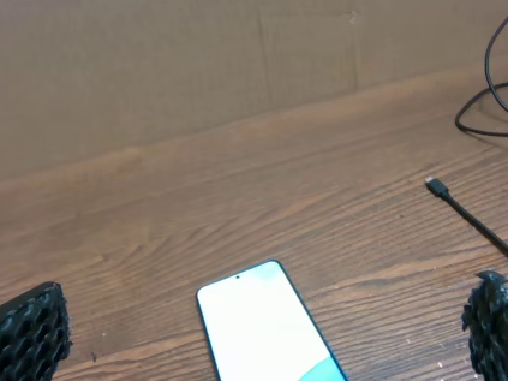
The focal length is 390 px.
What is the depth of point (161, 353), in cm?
28.3
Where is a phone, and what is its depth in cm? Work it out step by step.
Position in the image: (270, 346)
Opposite edges: (214, 356), (312, 318)
Size in pixels = sqrt((312 - 214)^2 + (356 - 318)^2) = 105 px
True size: about 7.2 cm
Depth = focal length * true size / size in pixels = 390 * 7.2 / 105 = 26.7 cm
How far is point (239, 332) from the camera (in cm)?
27.7
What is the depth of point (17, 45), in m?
0.527
